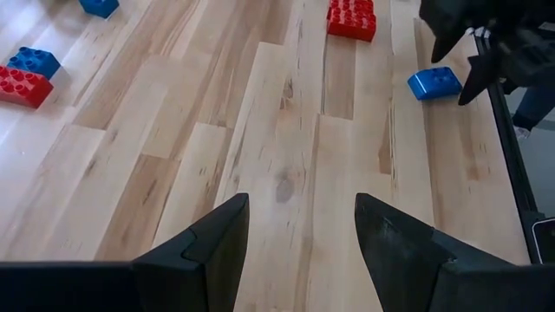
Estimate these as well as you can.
What's the along-axis gap between the gripper tips and the red block located at (26, 87), in centimetres?
Answer: approx. 19.7 cm
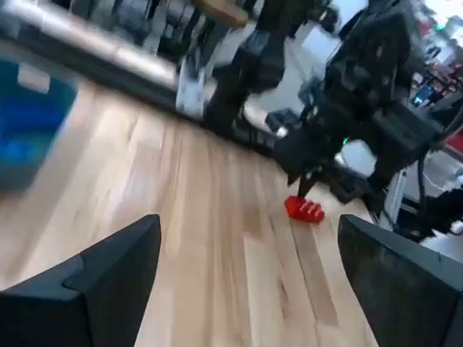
What's the along-axis gap between the gripper tips and the red block located at (304, 210), in centimetres?
Answer: approx. 35.5 cm
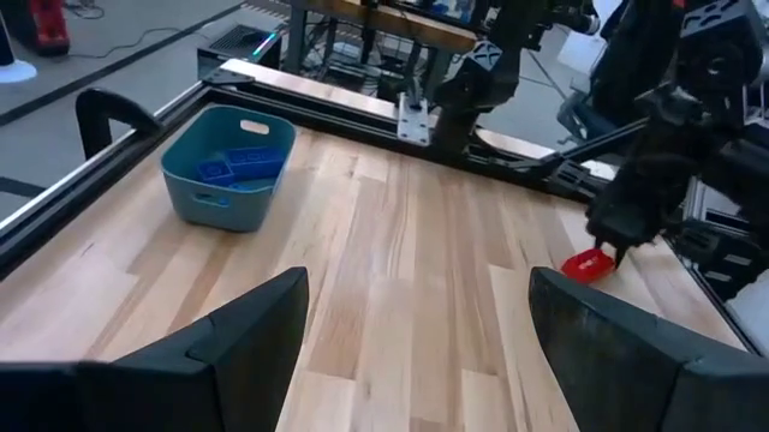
What's the along-axis gap between the gripper tips and the blue block located at (255, 162), in centimetres?
Answer: approx. 33.3 cm
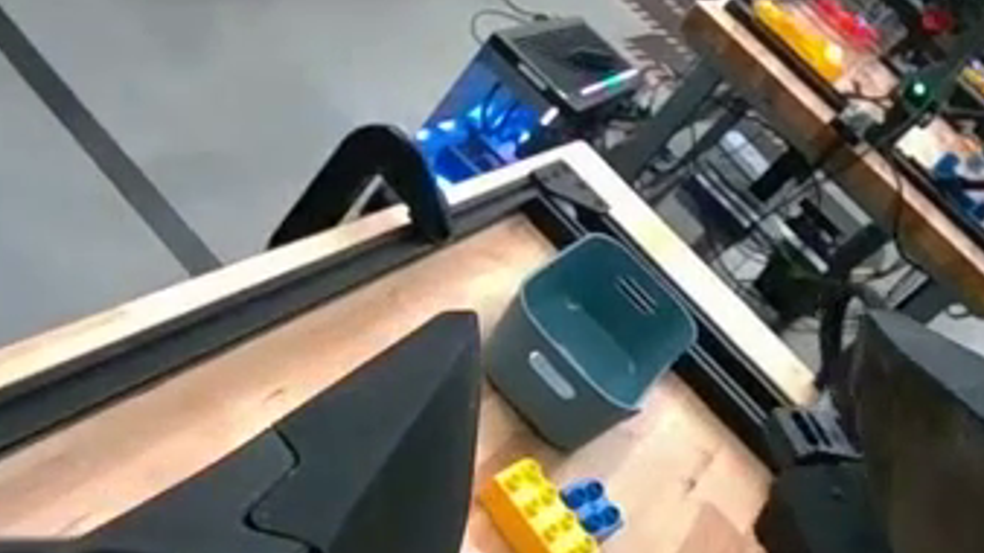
What's the along-axis gap between the gripper tips and the yellow block located at (557, 548), in centimetres?
Answer: approx. 29.6 cm
